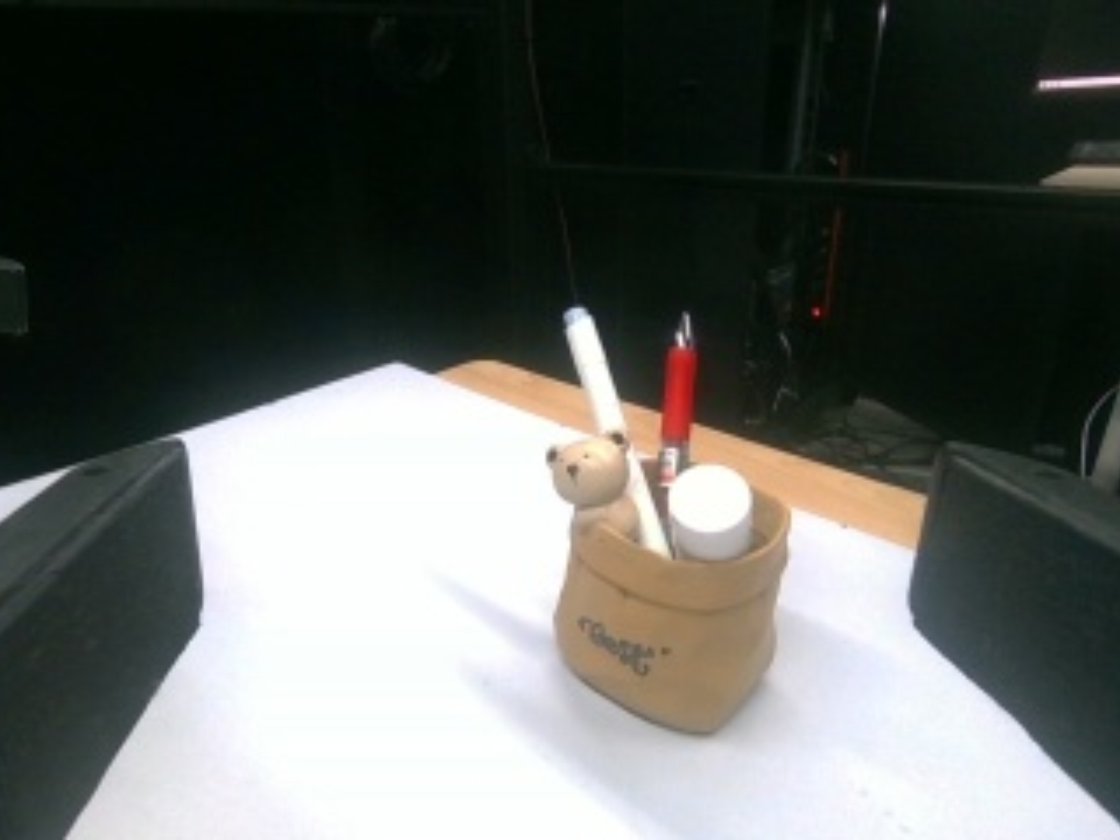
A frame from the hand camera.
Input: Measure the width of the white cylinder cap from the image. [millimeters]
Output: 24 mm
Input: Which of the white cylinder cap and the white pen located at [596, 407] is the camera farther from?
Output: the white pen
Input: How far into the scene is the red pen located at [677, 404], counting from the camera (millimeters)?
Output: 304 mm
